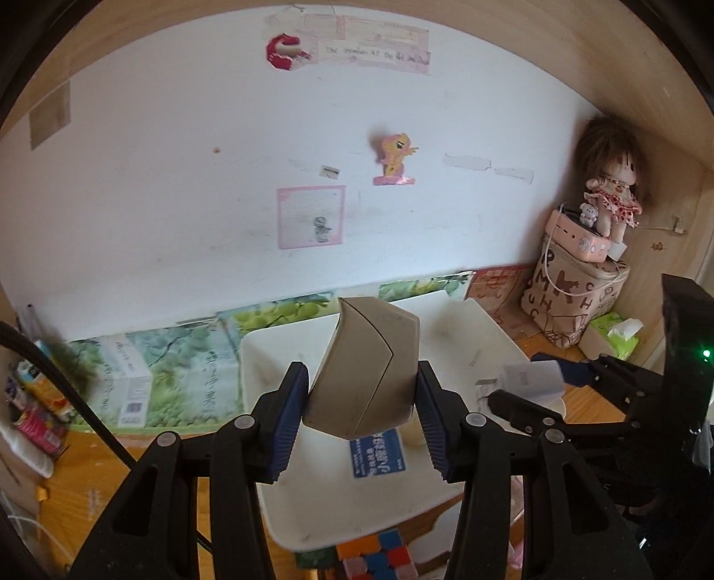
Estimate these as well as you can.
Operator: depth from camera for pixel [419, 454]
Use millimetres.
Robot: That's 271 mm.
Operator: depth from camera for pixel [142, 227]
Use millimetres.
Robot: That's 220 mm.
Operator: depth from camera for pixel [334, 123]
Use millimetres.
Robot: That's 226 mm.
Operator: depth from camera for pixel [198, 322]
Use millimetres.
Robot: That's 307 mm.
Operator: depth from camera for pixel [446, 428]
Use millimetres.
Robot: That's 73 mm.
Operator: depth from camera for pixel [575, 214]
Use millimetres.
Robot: That's 348 mm.
